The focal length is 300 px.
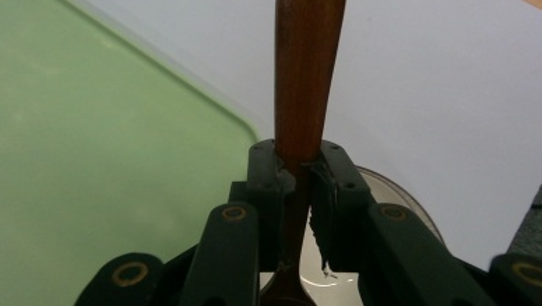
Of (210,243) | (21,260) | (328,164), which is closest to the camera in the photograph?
(210,243)

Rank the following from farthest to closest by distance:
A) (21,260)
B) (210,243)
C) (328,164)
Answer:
(21,260) → (328,164) → (210,243)

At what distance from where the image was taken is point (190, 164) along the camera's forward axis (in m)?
0.256

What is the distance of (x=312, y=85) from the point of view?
76mm

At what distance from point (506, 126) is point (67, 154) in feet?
1.247

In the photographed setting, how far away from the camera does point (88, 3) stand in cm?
27.3

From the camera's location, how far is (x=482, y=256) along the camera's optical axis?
254 mm

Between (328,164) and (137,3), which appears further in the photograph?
(137,3)

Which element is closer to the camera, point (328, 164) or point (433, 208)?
point (328, 164)

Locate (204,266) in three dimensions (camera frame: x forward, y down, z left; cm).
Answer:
(5.6, 2.1, 1.2)

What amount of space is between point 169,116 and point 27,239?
156 millimetres

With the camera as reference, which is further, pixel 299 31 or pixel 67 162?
pixel 67 162

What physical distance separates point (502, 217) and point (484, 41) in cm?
15.5

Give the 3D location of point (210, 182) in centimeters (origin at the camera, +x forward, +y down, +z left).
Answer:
(25.5, 2.5, 5.1)

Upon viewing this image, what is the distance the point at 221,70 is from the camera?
268 mm

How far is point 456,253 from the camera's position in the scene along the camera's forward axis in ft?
0.833

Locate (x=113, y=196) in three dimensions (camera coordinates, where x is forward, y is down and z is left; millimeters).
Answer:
(254, 36, 132)

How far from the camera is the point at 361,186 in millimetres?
78

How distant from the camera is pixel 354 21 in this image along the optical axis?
27.2 cm

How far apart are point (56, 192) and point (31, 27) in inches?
6.00

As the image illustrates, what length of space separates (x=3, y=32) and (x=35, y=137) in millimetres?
103

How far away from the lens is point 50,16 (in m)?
0.270

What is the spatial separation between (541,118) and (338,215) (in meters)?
0.292
